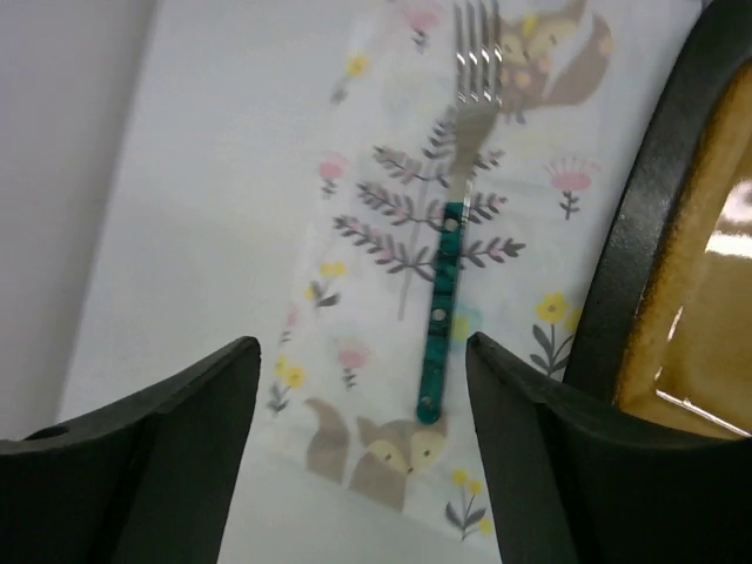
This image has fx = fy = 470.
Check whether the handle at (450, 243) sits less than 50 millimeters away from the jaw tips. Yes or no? no
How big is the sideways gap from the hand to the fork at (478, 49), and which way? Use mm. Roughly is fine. right: 59
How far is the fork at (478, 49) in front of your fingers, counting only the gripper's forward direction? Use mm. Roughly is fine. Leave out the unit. 171
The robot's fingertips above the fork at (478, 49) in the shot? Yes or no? no
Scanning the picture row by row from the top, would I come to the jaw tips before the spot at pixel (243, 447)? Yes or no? yes
